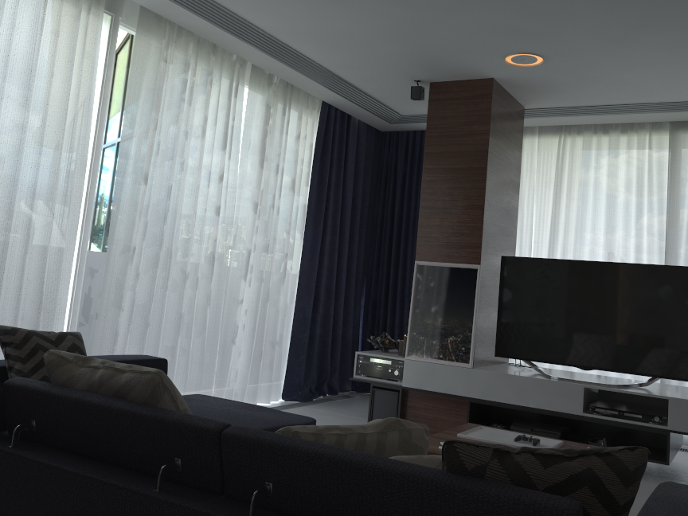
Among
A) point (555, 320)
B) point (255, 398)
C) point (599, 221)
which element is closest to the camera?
point (555, 320)

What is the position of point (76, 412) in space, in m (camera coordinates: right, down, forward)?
(-0.72, 0.41, 1.94)

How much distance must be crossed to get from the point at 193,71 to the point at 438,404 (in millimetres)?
2839

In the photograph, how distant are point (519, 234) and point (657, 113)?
5.07 ft

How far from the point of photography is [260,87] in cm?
538

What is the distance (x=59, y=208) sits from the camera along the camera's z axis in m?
3.98

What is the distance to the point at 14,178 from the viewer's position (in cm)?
368

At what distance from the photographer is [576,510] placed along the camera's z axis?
1284mm

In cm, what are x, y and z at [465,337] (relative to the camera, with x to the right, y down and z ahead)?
(83, 54, 485)

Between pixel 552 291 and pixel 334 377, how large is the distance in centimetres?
241

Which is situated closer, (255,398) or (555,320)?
(555,320)

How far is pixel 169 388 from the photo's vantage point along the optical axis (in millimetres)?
1920

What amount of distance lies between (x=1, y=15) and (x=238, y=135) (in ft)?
6.24

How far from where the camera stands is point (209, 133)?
4.91 metres

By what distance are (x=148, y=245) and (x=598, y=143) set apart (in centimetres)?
385

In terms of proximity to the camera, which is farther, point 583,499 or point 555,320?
point 555,320

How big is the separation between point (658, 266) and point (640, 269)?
0.35 ft

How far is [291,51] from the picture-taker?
4793 mm

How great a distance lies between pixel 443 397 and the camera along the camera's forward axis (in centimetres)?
493

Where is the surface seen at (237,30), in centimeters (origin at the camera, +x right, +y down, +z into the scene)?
(-69, -147, 447)

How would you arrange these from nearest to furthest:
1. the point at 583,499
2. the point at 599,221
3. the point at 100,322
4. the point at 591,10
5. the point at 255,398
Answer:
the point at 583,499
the point at 591,10
the point at 100,322
the point at 255,398
the point at 599,221

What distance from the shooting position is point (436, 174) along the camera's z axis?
510 centimetres

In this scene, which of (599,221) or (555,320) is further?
(599,221)
